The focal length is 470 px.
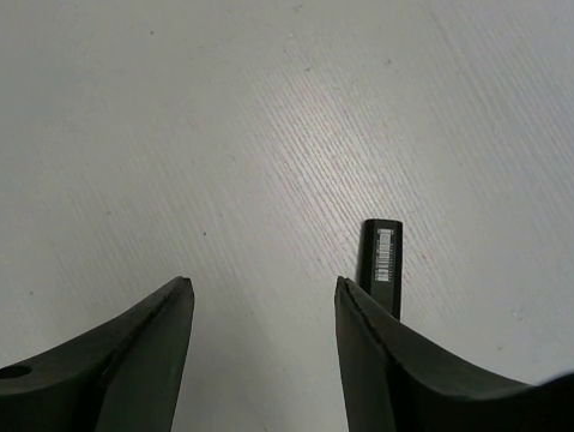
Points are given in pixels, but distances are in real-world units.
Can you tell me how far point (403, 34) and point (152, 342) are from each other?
0.922 feet

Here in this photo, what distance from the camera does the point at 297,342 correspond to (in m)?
0.295

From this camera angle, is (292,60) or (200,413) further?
(292,60)

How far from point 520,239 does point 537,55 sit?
124 mm

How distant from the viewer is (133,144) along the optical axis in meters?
0.304

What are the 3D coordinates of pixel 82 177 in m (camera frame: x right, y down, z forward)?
(-0.132, -0.025, 0.301)

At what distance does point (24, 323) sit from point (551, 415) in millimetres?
320

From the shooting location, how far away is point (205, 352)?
29.3cm

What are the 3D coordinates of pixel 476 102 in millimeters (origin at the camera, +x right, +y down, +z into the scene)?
(125, -75, 313)

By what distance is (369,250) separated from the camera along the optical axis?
29.2 centimetres

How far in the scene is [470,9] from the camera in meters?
0.319

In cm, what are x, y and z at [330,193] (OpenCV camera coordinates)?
(2.8, -1.4, 30.5)

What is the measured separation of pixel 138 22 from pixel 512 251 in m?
0.287

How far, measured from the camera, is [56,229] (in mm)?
297

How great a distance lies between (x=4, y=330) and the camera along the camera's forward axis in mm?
290

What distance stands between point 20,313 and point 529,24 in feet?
1.256

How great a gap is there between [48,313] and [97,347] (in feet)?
0.779

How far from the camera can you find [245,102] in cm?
30.9

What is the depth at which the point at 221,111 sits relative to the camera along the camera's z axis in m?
0.308

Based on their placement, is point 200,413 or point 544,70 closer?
point 200,413
